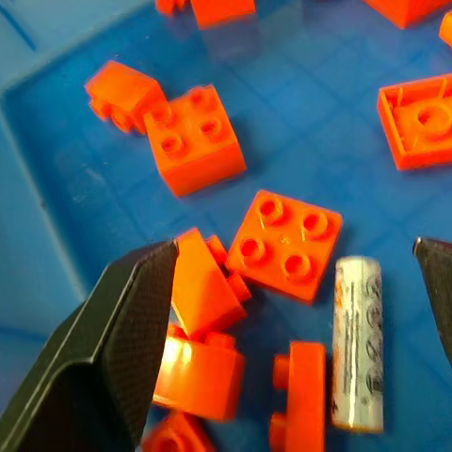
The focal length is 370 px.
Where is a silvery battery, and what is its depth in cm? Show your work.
Location: (357, 343)
Opposite edges: (357, 256), (357, 432)
Apparent span = 432 - 256 = 176 px
Actual span: about 4.8 cm
Depth = focal length * actual span / apparent span = 370 * 4.8 / 176 = 10.1 cm
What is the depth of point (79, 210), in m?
0.150
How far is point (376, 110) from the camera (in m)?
0.151
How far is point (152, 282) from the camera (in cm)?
8.0
